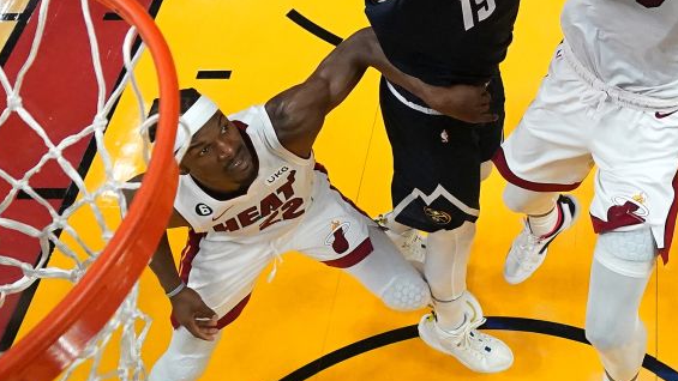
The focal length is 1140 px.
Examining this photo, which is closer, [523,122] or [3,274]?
[523,122]

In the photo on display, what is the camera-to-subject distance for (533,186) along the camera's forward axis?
391cm

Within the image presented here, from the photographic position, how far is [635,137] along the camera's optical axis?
353cm

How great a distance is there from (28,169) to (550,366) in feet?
7.95

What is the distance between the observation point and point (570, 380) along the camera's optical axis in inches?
161

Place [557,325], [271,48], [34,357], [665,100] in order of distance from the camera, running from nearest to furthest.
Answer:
[34,357] < [665,100] < [557,325] < [271,48]

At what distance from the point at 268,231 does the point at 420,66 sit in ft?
2.39

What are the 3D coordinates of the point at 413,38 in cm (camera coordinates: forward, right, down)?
(329, 22, -44)

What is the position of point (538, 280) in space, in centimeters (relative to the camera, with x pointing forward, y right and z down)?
(440, 77, 35)

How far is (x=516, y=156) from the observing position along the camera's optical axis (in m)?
3.87

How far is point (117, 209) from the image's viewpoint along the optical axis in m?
4.88

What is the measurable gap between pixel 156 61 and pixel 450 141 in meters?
1.16

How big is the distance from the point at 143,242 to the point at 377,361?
1.86 meters

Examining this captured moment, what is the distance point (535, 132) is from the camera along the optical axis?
3.74 metres

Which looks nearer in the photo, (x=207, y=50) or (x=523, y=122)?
(x=523, y=122)

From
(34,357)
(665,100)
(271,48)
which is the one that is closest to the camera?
(34,357)

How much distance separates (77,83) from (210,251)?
80.2 inches

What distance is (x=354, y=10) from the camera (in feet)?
18.0

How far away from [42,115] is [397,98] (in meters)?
2.33

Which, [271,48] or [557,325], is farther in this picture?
[271,48]

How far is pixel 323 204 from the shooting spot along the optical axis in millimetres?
3725

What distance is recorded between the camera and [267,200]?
351cm

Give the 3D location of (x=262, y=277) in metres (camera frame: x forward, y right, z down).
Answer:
(4.57, -0.30, 0.34)
